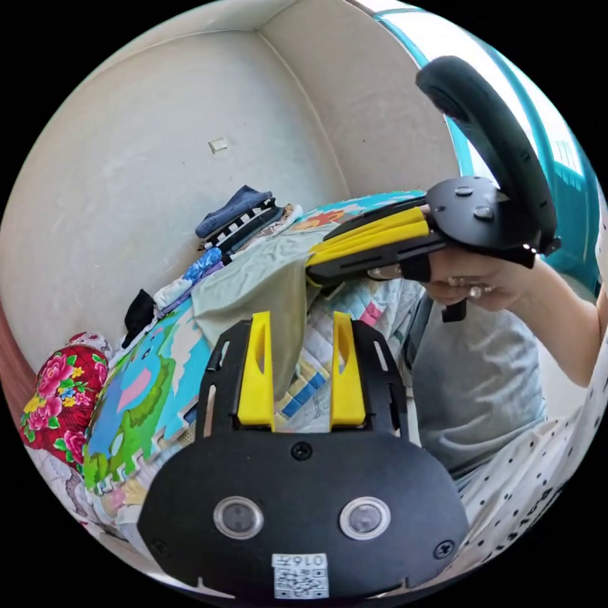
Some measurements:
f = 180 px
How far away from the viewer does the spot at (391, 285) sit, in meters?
~0.433 m.
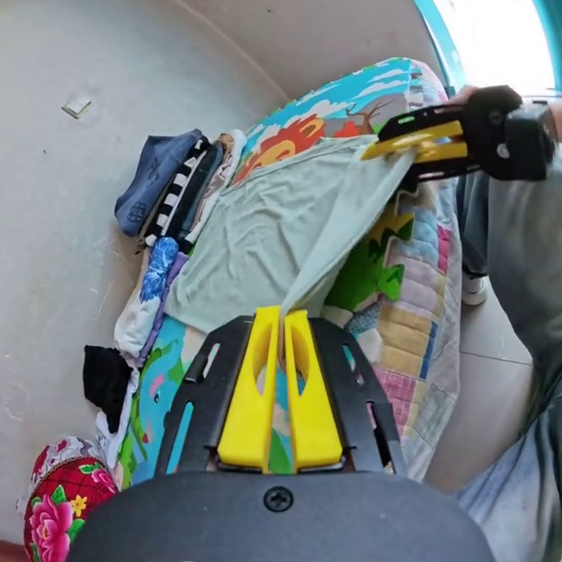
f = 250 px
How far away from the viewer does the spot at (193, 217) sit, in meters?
~1.000 m.
